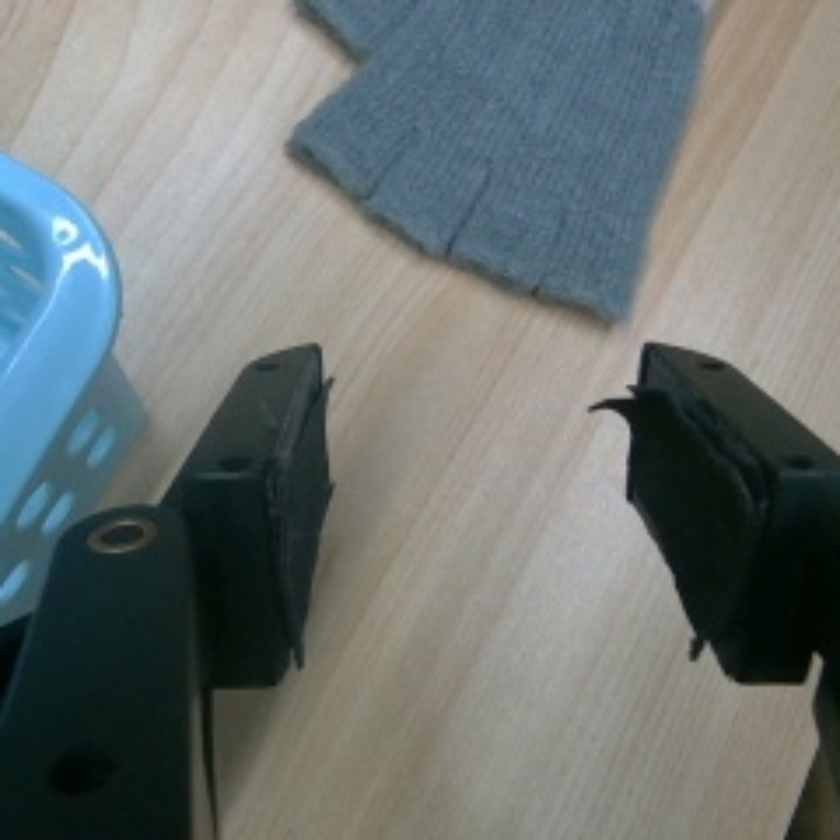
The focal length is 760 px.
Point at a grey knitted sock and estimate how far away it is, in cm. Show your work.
Pixel: (495, 134)
Edge pixels: (359, 72), (667, 165)
Size in pixels = sqrt((667 - 359)^2 + (165 - 72)^2) = 322 px
Actual size: about 8.7 cm
Depth = focal length * actual size / size in pixels = 760 * 8.7 / 322 = 20.5 cm
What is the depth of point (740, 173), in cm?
21.5
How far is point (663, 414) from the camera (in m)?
0.10
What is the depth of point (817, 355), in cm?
20.5
